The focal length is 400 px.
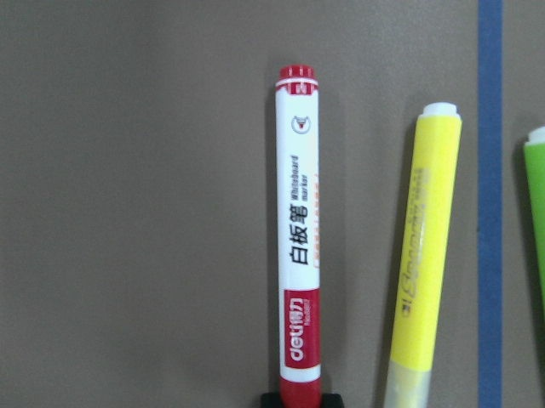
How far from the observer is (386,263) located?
15.4 cm

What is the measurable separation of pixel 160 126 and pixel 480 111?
0.124m

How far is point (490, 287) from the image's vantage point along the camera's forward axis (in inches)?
6.10

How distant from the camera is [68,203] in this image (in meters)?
0.151

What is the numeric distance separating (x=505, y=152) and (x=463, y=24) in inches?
2.08

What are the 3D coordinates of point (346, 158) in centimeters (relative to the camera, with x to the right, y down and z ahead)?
(2.9, -1.8, 15.3)

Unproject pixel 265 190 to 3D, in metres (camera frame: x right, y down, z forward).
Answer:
(-0.003, -0.006, 0.153)

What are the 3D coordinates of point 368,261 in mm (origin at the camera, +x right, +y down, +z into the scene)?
(37, 22, 154)

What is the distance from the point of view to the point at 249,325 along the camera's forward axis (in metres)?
0.153

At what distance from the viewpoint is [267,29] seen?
152 mm

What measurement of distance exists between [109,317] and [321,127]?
11.0 centimetres

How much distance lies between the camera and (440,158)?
140 millimetres

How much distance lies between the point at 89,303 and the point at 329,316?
92 mm

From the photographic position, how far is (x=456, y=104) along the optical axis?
0.505 ft

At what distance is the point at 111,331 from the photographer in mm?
152

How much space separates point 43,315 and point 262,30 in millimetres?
138

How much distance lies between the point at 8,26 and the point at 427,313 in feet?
0.618

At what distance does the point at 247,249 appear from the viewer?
0.153 m
